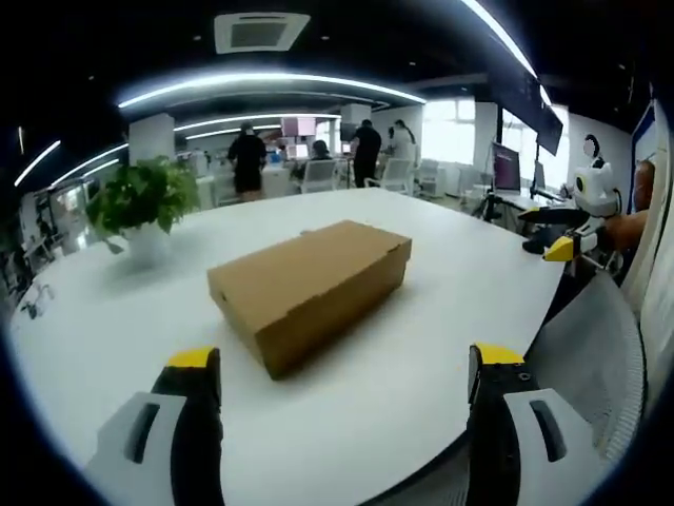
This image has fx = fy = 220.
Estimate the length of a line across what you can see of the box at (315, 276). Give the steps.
Actual size ≈ 16.4 cm
Edge pixels: (290, 240), (351, 325)
Size in the image = sqrt((351 - 290)^2 + (325 - 240)^2) = 105 px
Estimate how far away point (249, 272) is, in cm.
27.4
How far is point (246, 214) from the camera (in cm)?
84.6
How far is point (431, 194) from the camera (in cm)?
473.2
